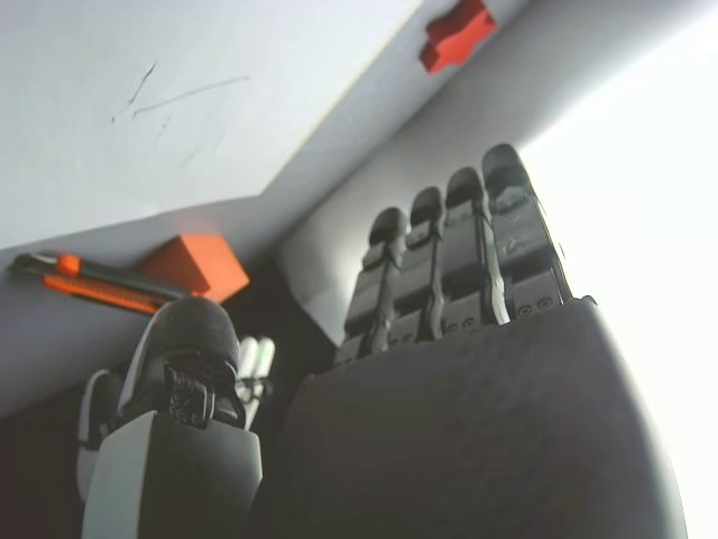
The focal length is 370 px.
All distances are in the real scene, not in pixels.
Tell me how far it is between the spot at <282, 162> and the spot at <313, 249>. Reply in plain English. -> The segment joining the spot at <282, 162> and the spot at <313, 249> has a length of 24.3 cm.
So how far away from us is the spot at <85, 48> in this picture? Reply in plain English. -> The range from the camera to the spot at <85, 48> is 13.1 cm.
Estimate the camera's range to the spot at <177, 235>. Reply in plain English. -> The z-distance from the camera to the spot at <177, 235> is 33.0 cm.
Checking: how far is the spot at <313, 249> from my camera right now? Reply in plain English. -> The depth of the spot at <313, 249> is 54.8 cm.
